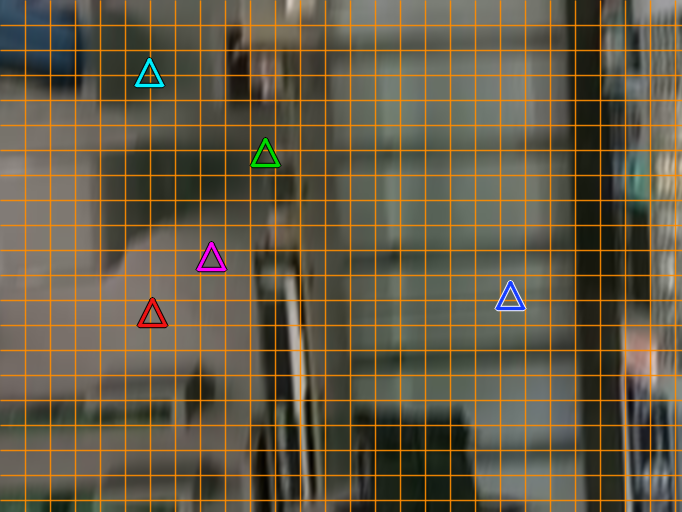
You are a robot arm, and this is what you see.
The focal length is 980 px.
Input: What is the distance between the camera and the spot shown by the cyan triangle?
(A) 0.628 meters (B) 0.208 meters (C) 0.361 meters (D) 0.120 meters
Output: (C) 0.361 meters
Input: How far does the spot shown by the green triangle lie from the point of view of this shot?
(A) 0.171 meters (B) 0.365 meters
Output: (B) 0.365 meters
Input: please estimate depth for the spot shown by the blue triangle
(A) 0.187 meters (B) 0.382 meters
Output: (B) 0.382 meters
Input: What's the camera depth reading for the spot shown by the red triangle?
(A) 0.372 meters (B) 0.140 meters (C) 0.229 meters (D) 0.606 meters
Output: (A) 0.372 meters
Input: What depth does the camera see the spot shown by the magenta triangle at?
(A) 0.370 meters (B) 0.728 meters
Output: (A) 0.370 meters
